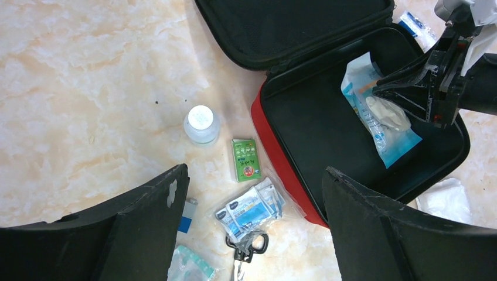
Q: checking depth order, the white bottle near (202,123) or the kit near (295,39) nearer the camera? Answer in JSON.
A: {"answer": "white bottle"}
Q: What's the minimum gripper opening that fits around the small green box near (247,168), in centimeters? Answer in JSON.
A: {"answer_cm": 3.5}
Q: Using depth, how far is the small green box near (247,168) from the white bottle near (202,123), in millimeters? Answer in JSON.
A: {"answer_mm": 112}
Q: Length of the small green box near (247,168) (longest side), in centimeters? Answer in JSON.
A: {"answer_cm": 5.7}
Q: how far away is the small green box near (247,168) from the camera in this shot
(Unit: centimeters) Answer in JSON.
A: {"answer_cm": 36.8}
